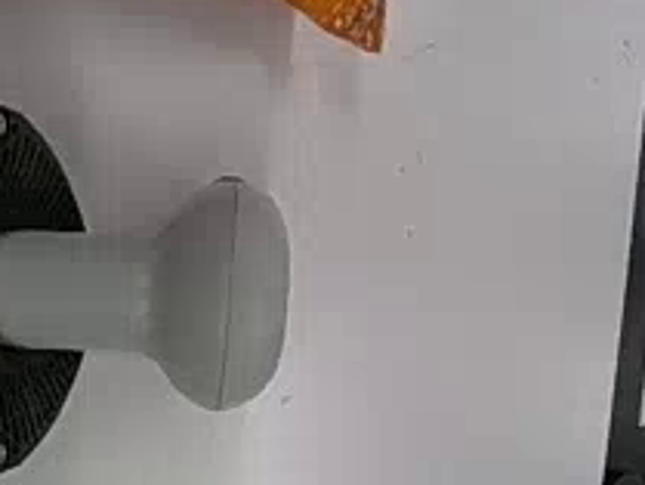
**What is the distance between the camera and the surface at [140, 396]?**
0.240 m

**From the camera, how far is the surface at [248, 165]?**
0.267 m

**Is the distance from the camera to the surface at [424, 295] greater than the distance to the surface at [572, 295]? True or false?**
false

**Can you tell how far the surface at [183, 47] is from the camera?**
0.247 m

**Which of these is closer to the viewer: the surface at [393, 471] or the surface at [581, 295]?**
the surface at [393, 471]

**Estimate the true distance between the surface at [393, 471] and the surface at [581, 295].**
0.182 m

